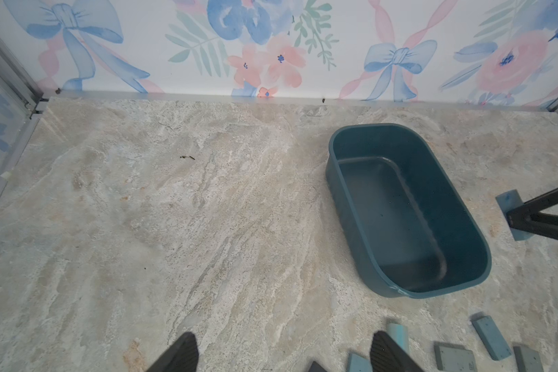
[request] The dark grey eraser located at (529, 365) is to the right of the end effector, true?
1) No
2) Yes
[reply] 2
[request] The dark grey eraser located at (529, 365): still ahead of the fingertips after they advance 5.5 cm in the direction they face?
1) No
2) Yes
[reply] 2
